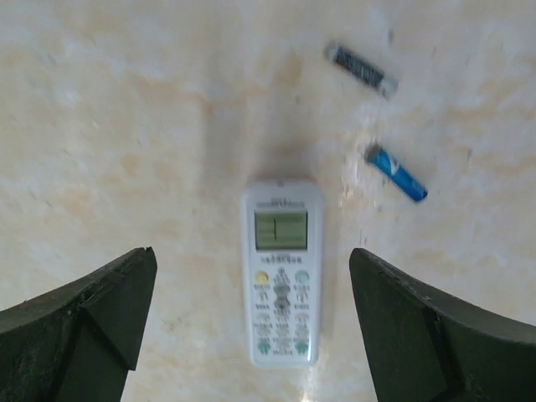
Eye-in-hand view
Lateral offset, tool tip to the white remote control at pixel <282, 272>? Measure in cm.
1.9 right

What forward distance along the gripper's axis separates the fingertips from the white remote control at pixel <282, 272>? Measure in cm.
3.2

